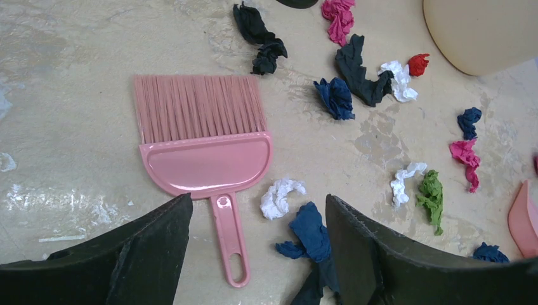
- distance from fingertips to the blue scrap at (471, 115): 45 centimeters
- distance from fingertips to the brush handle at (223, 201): 11 centimeters
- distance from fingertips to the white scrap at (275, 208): 11 centimeters
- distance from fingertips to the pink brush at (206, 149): 12 centimeters
